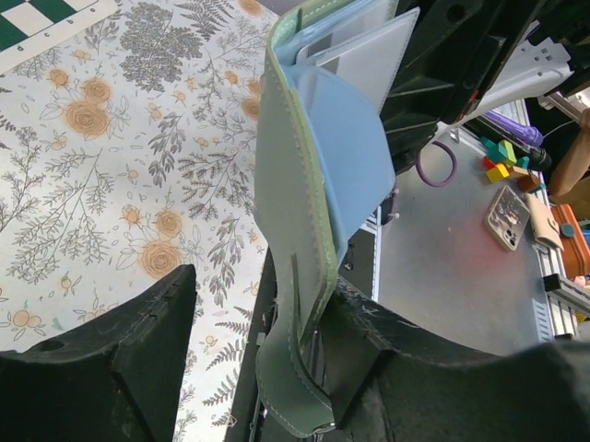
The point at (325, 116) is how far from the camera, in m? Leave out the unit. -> 0.113
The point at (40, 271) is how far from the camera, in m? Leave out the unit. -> 0.317
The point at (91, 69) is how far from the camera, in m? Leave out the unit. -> 0.426
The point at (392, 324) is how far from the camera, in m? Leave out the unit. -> 0.092
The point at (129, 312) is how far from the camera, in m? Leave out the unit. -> 0.093
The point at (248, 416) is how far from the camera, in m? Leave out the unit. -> 0.365
